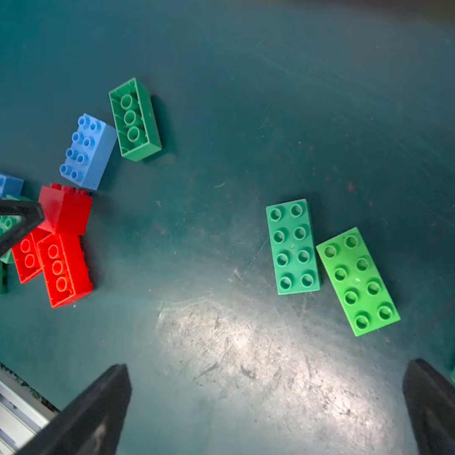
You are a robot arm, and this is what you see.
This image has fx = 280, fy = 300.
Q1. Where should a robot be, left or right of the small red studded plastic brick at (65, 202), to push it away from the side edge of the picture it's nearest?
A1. Left

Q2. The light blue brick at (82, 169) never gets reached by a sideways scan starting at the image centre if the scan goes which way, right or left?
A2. Right

